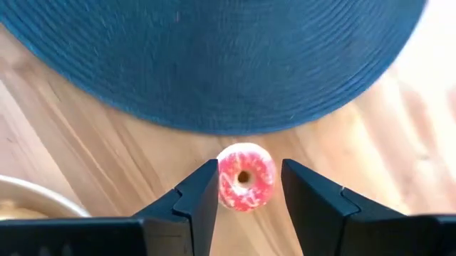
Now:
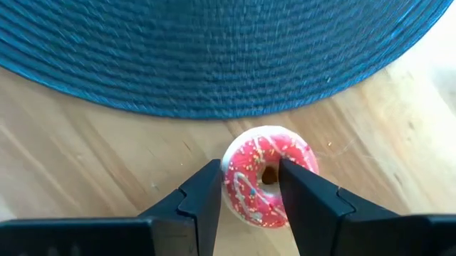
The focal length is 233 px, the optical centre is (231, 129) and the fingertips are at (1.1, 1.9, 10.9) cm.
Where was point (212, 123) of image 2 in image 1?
[209, 136]
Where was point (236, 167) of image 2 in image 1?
[223, 168]
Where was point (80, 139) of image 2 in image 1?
[119, 138]
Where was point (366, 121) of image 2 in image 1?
[315, 147]
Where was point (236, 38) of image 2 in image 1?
[232, 80]
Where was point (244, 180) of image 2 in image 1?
[226, 179]
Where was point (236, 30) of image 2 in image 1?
[233, 75]
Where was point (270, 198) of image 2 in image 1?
[242, 191]
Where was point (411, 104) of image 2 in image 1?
[348, 138]
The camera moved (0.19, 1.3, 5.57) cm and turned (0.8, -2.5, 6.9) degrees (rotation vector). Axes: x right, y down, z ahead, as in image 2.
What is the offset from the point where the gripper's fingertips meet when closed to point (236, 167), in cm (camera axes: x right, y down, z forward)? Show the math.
Same point in image 1: (223, 168)
Lens distortion: small
Corrected for the turn = (223, 168) rotated by (-0.8, 2.5, -6.9) degrees = (238, 171)
Disparity in y = 171 - 167 = 4 px, too small to triangulate
Estimated depth ≈ 10.2 cm
Right of the camera = (x - centre x) × depth / focal length = (236 - 231) × 10.2 / 233 = 0.2 cm
Down from the camera = (y - centre y) × depth / focal length = (167 - 129) × 10.2 / 233 = 1.7 cm
From the fingertips = (right, down, depth) - fingertips = (0.2, 1.7, 10.2) - (1.1, 1.9, 10.9) = (-0.9, -0.2, -0.7) cm
Between the fingers? yes
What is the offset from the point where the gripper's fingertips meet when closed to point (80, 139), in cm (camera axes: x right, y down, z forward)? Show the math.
Same point in image 1: (119, 138)
Lens distortion: small
Corrected for the turn = (119, 138) rotated by (-0.8, 2.5, -6.9) degrees = (133, 154)
Disparity in x = 133 - 80 = 53 px
Pixels from centre = 133 - 231 = -98 px
Depth = (focal length × move right - pixels from centre × move ahead) / disparity = (233 × 0.19 - (-98) × 5.57) / 53 = (44.27 - (-545.86)) / 53 = 590.13 / 53 = 11.1 cm
Right of the camera = (x - centre x) × depth / focal length = (80 - 231) × 11.1 / 233 = -7.2 cm
Down from the camera = (y - centre y) × depth / focal length = (139 - 129) × 11.1 / 233 = 0.5 cm
From the fingertips = (right, down, depth) - fingertips = (-7.2, 0.5, 11.1) - (1.1, 1.9, 10.9) = (-8.3, -1.4, 0.2) cm
Between the fingers? no
